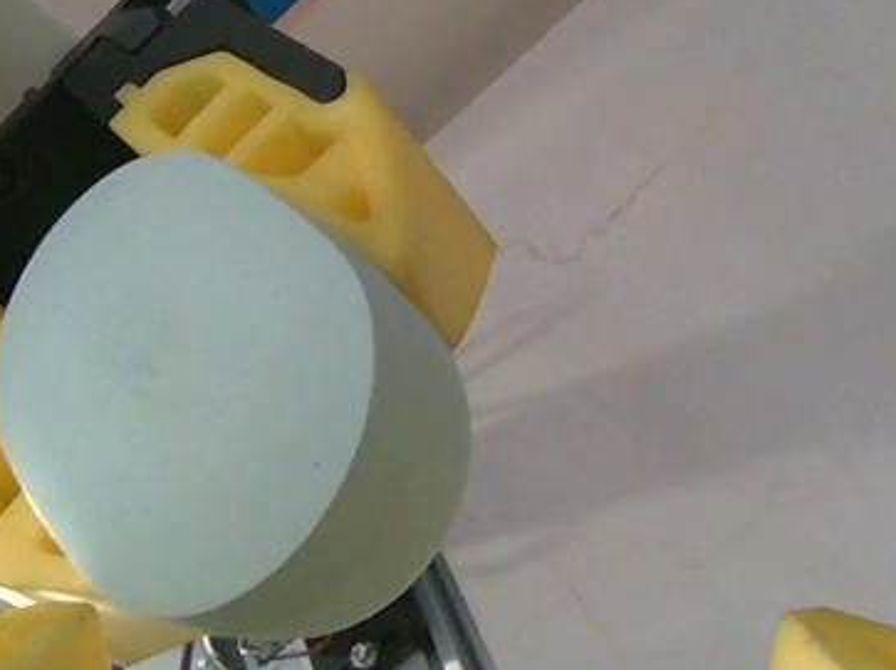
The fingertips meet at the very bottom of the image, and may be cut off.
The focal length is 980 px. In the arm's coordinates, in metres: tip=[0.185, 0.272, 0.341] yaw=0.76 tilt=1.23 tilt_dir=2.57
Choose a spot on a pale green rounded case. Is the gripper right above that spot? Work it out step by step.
Pale green rounded case: at (216, 404)
Spot straight below the gripper: (437, 651)
Offset right in the picture ≈ -0.007 m
Offset up in the picture ≈ 0.018 m
Picture right, in the arm's axes = (cos(yaw), sin(yaw)) = (cos(0.76), sin(0.76)) = (0.725, 0.689)
Picture up, in the arm's axes = (-sin(yaw), cos(yaw)) = (-0.689, 0.725)
Move = offset right × picture right + offset up × picture up = -0.007 × (0.725, 0.689) + 0.018 × (-0.689, 0.725) = (-0.017, 0.008) m
Goal = tip + move = (0.185, 0.272) + (-0.017, 0.008) = (0.168, 0.280) m
Distance to move = √((-0.017)² + 0.008²) = 0.019 m
Lined up (within 0.02 m)? 0.019 < 0.02, so yes
